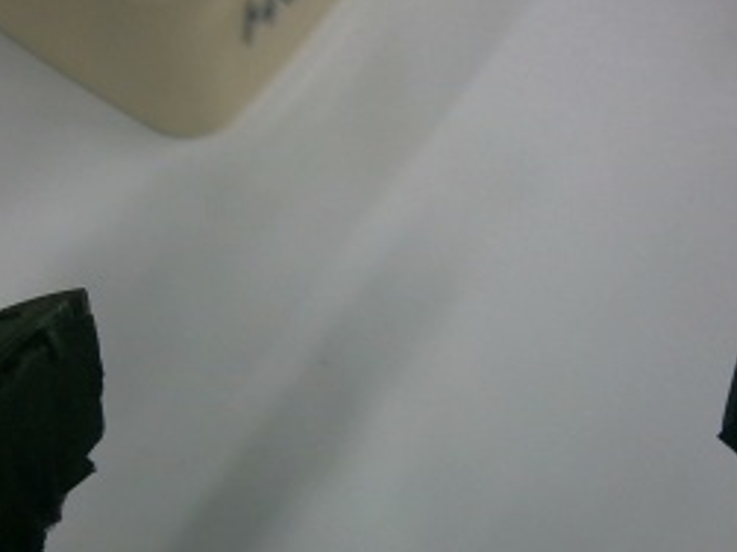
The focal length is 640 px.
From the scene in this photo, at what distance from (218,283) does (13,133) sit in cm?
10.5

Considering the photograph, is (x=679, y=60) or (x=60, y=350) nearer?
(x=60, y=350)

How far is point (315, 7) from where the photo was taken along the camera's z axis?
10.69 inches

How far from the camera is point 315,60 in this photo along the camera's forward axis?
0.280 m

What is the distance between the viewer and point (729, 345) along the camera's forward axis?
0.863ft

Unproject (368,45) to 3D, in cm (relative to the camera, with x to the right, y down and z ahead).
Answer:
(0.0, -10.2, 28.5)

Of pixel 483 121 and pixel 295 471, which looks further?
pixel 483 121

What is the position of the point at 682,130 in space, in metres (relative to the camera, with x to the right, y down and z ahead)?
(0.141, -0.065, 0.291)

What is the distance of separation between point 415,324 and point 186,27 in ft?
0.433

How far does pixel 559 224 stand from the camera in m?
0.270

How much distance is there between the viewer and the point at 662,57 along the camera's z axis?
0.302 metres

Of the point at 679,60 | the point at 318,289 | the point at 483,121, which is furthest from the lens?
the point at 679,60

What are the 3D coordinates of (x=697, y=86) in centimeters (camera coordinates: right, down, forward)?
(15.2, -8.8, 30.0)

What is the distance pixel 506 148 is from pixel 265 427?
15.4 centimetres

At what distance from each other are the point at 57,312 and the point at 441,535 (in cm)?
18.4

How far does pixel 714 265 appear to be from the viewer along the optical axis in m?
0.273

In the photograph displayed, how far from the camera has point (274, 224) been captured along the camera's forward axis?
25.5 cm

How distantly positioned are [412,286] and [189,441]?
0.337ft

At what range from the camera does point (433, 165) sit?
27.1 centimetres

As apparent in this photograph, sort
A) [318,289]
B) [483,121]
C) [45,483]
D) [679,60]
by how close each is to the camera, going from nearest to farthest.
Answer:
[45,483]
[318,289]
[483,121]
[679,60]

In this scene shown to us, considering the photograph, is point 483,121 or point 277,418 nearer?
point 277,418

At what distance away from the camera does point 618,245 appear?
271mm

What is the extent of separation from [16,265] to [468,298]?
175 millimetres
